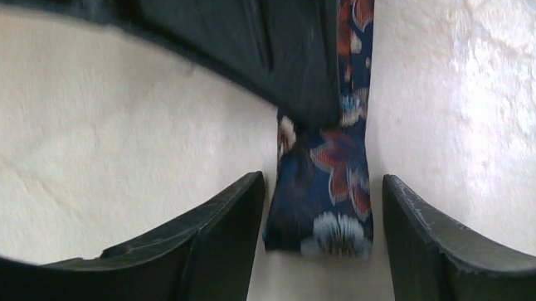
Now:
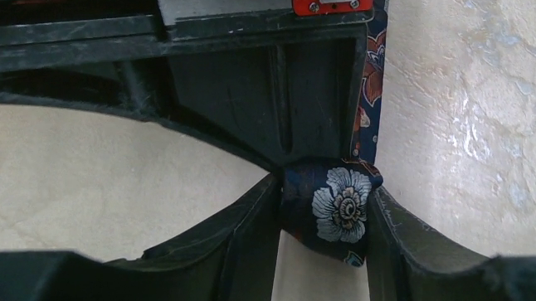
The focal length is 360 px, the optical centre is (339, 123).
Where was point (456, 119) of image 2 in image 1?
[457, 42]
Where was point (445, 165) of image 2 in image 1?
[445, 91]
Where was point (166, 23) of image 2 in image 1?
moved
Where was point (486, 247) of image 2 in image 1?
[493, 175]
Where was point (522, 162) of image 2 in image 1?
[531, 85]
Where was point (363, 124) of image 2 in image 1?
[353, 50]
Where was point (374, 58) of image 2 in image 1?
out of view
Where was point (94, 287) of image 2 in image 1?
on the gripper
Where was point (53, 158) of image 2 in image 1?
[45, 99]
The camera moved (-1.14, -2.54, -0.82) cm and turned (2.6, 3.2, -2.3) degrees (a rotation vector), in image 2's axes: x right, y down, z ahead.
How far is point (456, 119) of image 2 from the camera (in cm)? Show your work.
Same point in image 1: (457, 42)
Lens distortion: small
Without the rotation = (457, 42) rotated by (-2.6, -3.2, 2.3) degrees = (437, 64)
Disparity in y = 64 - 119 = -55 px
Pixels from centre = 64 - 123 = -59 px
Depth = (focal length × move down - pixels from centre × move ahead) / disparity = (360 × (-2.54) - (-59) × (-0.82)) / (-55) = (-914.4 - 48.38) / (-55) = -962.78 / (-55) = 17.5 cm
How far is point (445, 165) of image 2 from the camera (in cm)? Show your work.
Same point in image 1: (445, 91)
Lens distortion: small
Without the rotation = (445, 91) rotated by (-2.6, -3.2, 2.3) degrees = (424, 112)
Disparity in y = 112 - 165 = -53 px
Pixels from centre = 112 - 123 = -11 px
Depth = (focal length × move down - pixels from centre × move ahead) / disparity = (360 × (-2.54) - (-11) × (-0.82)) / (-53) = (-914.4 - 9.02) / (-53) = -923.42 / (-53) = 17.4 cm
